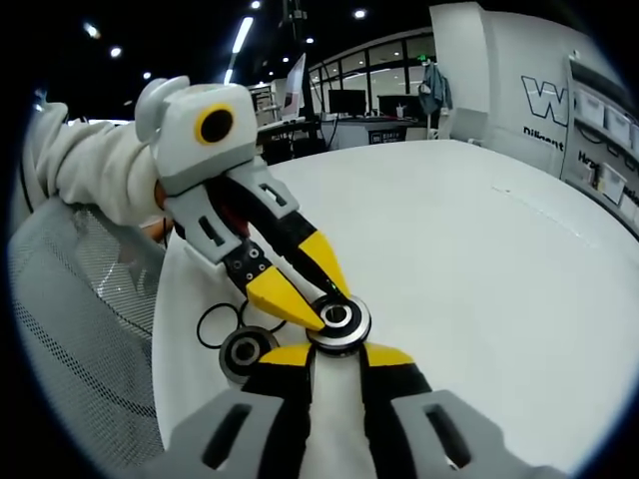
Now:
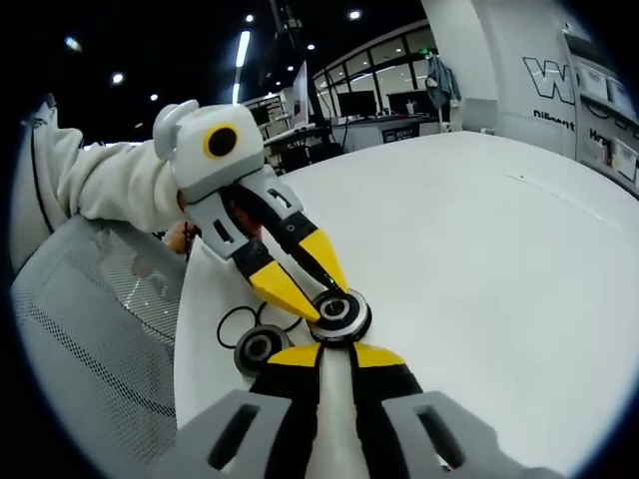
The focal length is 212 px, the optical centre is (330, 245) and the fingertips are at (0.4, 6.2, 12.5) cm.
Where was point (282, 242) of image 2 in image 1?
[273, 243]
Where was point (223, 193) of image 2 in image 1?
[208, 185]
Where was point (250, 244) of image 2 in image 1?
[243, 247]
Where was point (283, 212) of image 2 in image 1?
[277, 210]
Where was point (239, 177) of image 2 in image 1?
[227, 168]
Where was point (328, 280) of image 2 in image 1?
[330, 286]
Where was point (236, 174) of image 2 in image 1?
[226, 164]
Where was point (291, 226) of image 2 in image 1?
[288, 226]
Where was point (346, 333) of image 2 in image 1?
[350, 341]
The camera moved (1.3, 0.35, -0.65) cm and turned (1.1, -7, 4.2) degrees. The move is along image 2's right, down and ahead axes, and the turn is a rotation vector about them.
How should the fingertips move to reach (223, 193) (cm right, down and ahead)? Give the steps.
In image 1: (208, 185)
Lens distortion: too large to triangulate
Estimated depth: about 14.5 cm
Right of the camera: about -8.3 cm
Down from the camera: about -4.0 cm
Offset = (right, down, depth) - fingertips = (-8.3, -4.0, 14.5) - (0.4, 6.2, 12.5) = (-8.7, -10.2, 2.0) cm
Is that point where the fingertips would close? no
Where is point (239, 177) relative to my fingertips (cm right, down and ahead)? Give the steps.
In image 1: (227, 168)
Lens distortion: too large to triangulate
Estimated depth: about 14.4 cm
Right of the camera: about -6.9 cm
Down from the camera: about -5.2 cm
Offset = (right, down, depth) - fingertips = (-6.9, -5.2, 14.4) - (0.4, 6.2, 12.5) = (-7.3, -11.4, 1.9) cm
Is that point where the fingertips would close? no
